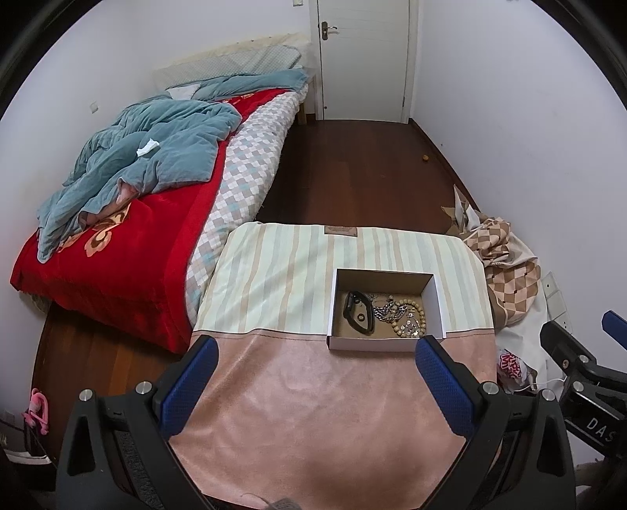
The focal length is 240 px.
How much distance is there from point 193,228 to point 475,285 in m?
0.645

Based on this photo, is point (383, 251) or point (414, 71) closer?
point (383, 251)

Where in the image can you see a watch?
(357,314)

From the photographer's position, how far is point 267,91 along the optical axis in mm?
1281

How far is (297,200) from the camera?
1.315 metres

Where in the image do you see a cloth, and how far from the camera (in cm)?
[298, 401], 33.6 cm

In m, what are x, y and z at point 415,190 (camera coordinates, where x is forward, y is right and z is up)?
(1.345, 0.623, 0.466)

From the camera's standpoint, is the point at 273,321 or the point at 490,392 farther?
the point at 273,321

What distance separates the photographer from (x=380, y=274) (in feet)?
1.299

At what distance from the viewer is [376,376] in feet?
1.161

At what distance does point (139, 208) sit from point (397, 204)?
123.3 centimetres

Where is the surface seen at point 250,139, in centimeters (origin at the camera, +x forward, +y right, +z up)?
(80.5, -25.0, 48.5)

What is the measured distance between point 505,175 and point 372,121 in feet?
5.310

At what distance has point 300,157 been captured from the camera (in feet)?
5.276

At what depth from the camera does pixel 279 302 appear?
43.6 centimetres

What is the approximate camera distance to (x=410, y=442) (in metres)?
0.281

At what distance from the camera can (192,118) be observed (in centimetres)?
76.6

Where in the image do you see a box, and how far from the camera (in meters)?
[386,345], 0.342 meters

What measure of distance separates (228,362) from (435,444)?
0.375 meters
